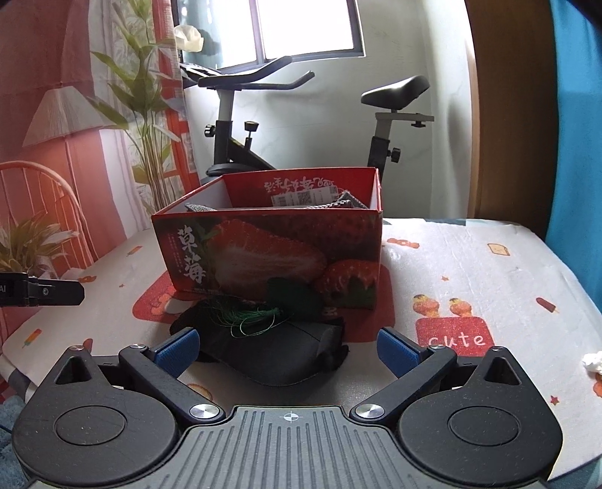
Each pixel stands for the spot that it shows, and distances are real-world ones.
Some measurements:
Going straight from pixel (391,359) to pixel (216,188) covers 47.8 cm.
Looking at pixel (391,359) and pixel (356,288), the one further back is pixel (356,288).
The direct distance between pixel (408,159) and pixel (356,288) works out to 102.5 cm.
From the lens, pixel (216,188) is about 51.8 cm away.
